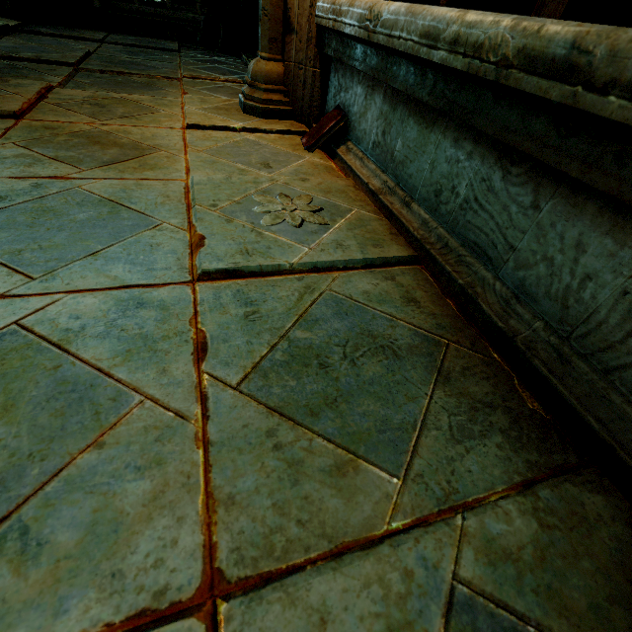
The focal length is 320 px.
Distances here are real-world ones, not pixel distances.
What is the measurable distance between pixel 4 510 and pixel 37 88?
3.19 m

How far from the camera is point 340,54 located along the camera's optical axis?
2.08 meters

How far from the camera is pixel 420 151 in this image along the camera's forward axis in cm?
159

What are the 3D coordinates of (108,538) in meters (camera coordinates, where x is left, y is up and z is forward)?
(0.40, -0.43, 0.61)

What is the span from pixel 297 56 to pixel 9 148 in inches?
80.7

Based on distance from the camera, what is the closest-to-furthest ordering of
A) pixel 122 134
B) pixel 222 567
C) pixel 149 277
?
pixel 222 567 → pixel 149 277 → pixel 122 134

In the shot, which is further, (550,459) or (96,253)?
(96,253)

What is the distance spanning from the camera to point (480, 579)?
2.05 feet

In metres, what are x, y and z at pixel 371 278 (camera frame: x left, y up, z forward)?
(-0.24, 0.16, 1.34)

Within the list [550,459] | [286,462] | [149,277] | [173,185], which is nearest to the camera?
[286,462]

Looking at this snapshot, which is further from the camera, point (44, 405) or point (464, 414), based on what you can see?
point (464, 414)

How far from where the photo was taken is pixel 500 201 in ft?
3.93

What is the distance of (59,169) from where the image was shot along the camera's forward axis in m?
1.65

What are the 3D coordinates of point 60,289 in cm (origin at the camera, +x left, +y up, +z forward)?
(85, 9, 106)

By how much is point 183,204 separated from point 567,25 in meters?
1.52

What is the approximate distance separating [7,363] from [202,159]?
1611 millimetres

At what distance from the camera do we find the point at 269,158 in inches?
85.3

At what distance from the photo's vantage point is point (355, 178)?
2109mm

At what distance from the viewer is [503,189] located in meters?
1.18

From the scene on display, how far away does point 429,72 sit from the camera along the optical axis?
134 centimetres

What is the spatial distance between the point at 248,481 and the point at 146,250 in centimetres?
99

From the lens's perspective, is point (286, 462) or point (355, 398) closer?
point (286, 462)

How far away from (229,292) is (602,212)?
118cm
